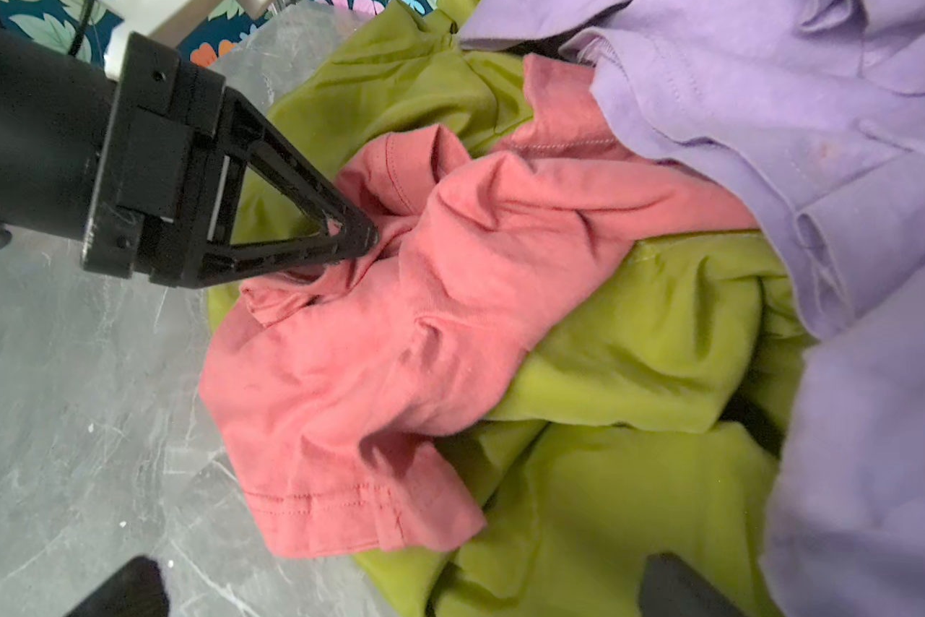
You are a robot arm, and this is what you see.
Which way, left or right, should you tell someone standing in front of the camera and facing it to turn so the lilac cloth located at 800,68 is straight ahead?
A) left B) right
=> A
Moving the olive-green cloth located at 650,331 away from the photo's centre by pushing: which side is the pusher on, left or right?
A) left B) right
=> A
